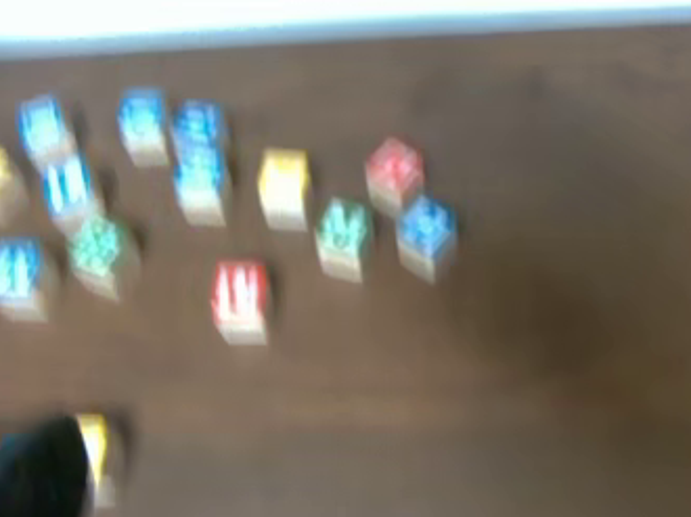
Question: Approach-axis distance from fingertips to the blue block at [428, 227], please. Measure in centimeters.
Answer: approximately 32.8 cm

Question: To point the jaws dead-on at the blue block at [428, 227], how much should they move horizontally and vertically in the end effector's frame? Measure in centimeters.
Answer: right by 1.0 cm; down by 12.8 cm

